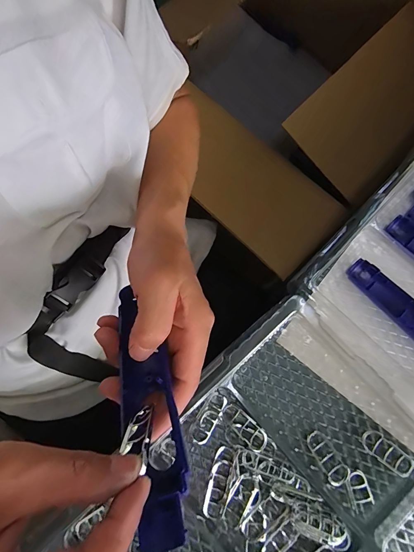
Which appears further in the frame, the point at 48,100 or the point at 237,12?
the point at 237,12

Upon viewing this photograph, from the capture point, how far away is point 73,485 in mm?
154

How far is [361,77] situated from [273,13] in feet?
0.926

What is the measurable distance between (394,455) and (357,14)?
815 millimetres

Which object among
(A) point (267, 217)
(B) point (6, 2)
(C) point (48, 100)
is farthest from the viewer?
(A) point (267, 217)

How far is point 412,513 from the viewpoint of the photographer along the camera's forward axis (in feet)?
1.028

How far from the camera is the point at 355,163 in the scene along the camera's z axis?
838 mm

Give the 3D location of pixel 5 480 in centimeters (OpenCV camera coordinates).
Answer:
(-9.0, 9.2, 14.4)

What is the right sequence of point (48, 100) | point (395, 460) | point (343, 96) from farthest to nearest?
point (343, 96) → point (395, 460) → point (48, 100)

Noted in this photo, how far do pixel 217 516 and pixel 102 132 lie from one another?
1.206 feet

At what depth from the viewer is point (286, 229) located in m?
0.524

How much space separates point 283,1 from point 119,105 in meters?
0.777

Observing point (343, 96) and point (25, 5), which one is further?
point (343, 96)

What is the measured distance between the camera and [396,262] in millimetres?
369

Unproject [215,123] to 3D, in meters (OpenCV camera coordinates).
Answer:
(0.014, -0.260, 0.545)

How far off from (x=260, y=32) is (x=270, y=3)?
91 mm

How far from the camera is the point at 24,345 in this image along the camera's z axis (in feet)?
1.064

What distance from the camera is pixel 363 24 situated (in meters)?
0.665

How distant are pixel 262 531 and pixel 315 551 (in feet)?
0.173

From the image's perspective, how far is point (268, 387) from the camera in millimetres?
340

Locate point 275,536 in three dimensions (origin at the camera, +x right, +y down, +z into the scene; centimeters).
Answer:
(6.5, 24.6, 30.2)

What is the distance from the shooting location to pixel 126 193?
0.323m

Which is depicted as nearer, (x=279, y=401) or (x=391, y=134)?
(x=279, y=401)
